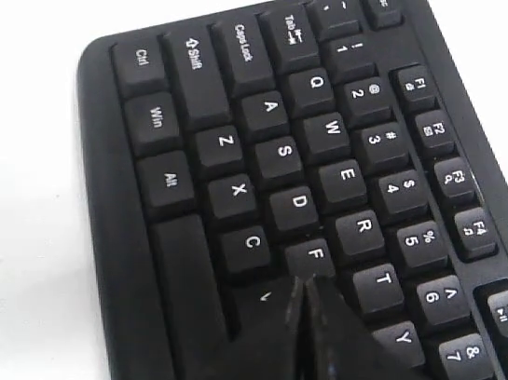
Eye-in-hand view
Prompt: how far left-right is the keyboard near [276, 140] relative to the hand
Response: Left 0.9 cm

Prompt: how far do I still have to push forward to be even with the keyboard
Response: 6.0 cm

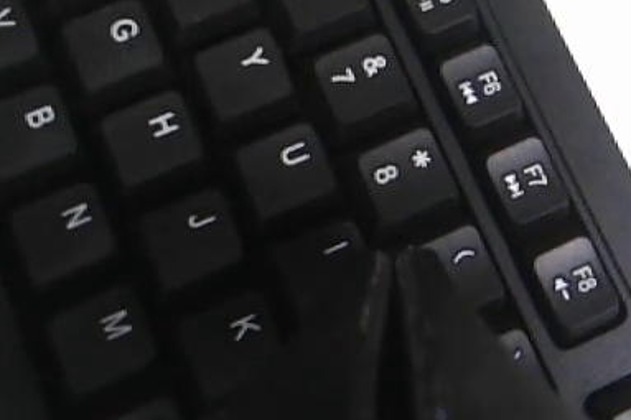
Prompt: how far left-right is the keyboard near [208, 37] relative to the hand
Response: Left 3.3 cm

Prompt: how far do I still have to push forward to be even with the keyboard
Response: 4.3 cm

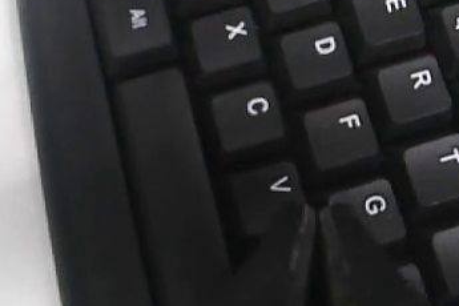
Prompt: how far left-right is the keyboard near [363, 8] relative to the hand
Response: Right 1.2 cm

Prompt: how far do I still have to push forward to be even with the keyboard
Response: 5.1 cm

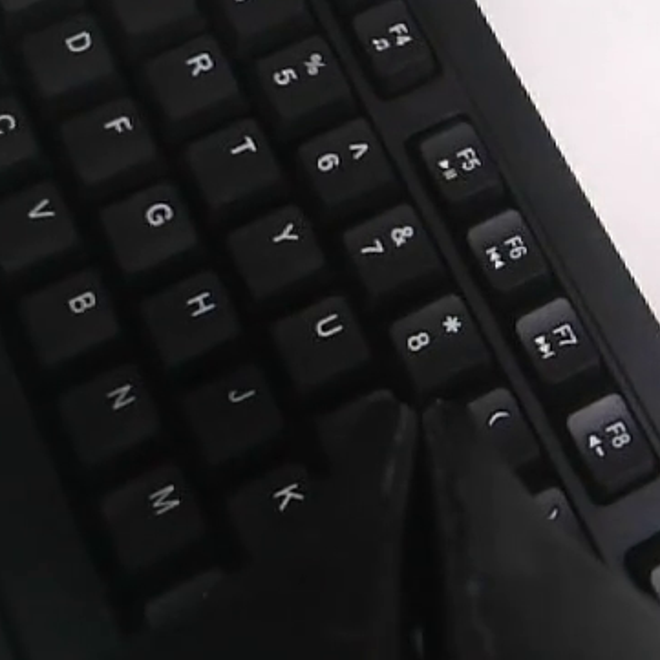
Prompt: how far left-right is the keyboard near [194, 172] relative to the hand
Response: Left 4.0 cm

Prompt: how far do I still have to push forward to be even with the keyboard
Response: 6.2 cm

